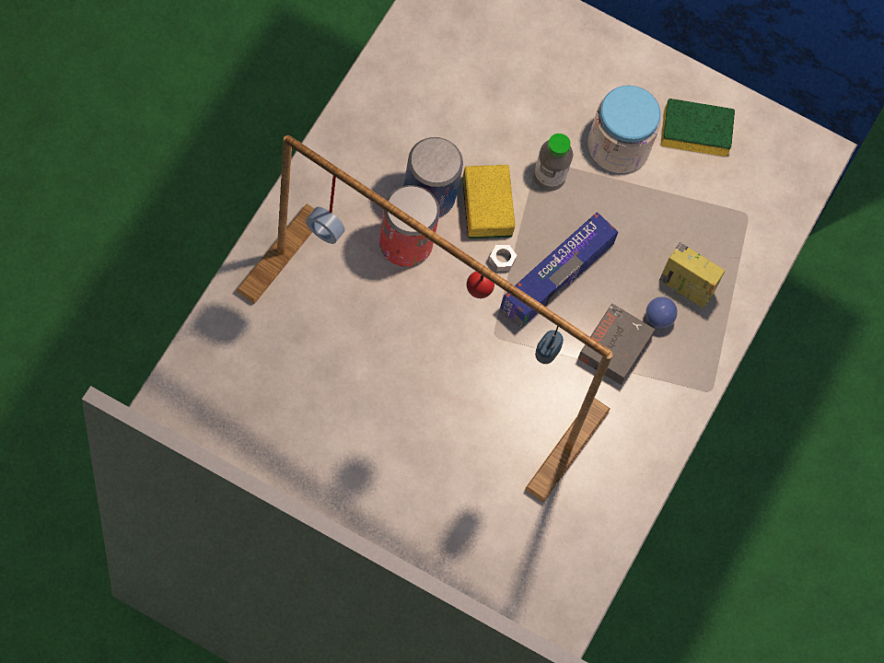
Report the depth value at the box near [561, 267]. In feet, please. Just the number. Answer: 10.2
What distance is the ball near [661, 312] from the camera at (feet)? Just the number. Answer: 10.1
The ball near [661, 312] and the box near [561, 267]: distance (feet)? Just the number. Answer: 0.5
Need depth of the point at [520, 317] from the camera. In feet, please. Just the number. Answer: 10.1
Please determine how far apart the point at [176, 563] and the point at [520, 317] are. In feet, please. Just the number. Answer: 2.0
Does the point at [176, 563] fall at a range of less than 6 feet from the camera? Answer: nope
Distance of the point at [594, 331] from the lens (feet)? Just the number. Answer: 10.1
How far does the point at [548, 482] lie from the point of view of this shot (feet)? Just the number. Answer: 9.9
